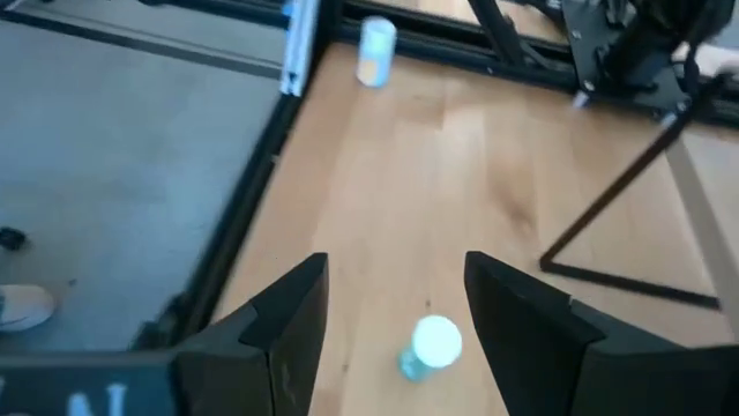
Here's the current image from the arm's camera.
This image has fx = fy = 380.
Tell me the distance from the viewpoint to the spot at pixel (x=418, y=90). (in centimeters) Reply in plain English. Along the camera's viewing axis, the spot at pixel (x=418, y=90) is 41.6 centimeters out.
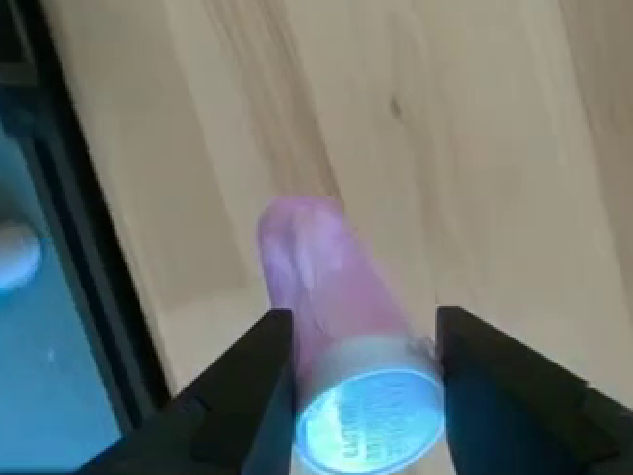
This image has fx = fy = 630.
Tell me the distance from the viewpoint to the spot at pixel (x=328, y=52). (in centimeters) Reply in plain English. Along the camera's viewing axis, the spot at pixel (x=328, y=52) is 23.6 centimeters out.
